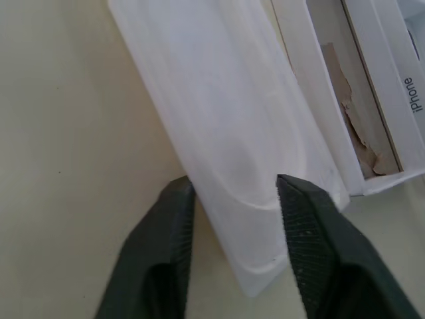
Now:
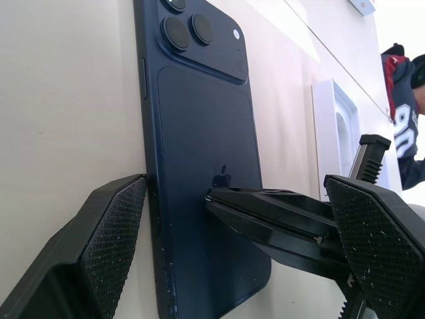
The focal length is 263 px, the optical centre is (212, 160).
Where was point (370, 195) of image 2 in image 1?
on the gripper
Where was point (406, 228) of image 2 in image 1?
on the gripper
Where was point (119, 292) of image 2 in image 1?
on the gripper
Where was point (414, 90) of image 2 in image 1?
out of view
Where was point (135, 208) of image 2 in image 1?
on the gripper
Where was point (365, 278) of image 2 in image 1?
on the gripper
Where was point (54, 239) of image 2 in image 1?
on the gripper
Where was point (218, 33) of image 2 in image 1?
out of view
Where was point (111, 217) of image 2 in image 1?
on the gripper
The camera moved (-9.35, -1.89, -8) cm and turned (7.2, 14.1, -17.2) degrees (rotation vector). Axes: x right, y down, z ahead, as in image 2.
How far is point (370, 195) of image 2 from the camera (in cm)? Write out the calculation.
Same point in image 1: it moves with the camera, so can't triangulate
Depth by eye ≈ 7.4 cm
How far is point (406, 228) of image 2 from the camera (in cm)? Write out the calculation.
Same point in image 1: it moves with the camera, so can't triangulate
Depth by eye ≈ 6.1 cm
